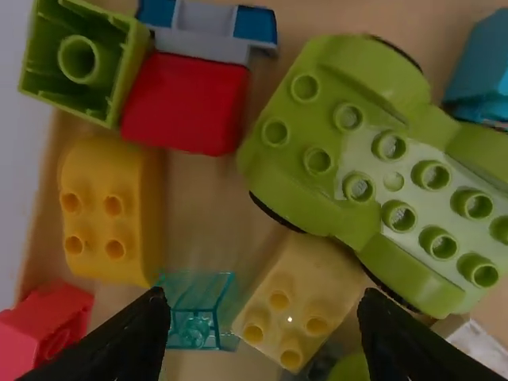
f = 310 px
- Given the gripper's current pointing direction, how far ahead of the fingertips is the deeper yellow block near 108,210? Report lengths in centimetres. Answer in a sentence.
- Along where the gripper points, the separation between its tips and the deeper yellow block near 108,210 is 2.9 cm.
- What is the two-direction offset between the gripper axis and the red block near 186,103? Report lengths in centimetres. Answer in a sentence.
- To center the red block near 186,103 on the tool axis, the gripper moves 2.3 cm left and 5.6 cm up.
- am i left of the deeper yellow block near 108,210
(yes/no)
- No
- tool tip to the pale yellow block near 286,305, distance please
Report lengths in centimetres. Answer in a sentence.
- Measured at the fingertips, my distance to the pale yellow block near 286,305 is 2.1 cm.
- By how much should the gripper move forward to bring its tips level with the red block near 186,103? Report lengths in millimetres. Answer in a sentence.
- The forward distance from the fingertips along the gripper's pointing direction to the red block near 186,103 is 27 mm.
